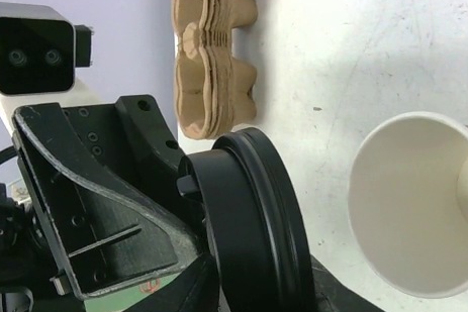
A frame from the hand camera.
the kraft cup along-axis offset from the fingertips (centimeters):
9
